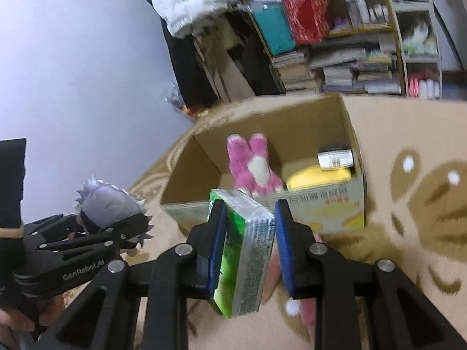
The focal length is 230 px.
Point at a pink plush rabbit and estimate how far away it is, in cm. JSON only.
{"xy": [255, 179], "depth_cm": 30.8}
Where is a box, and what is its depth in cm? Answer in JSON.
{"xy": [298, 131], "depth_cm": 32.7}
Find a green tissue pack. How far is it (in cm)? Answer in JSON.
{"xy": [250, 222], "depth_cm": 10.0}
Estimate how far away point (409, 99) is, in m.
0.380
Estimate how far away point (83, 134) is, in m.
1.031
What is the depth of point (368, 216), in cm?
25.3
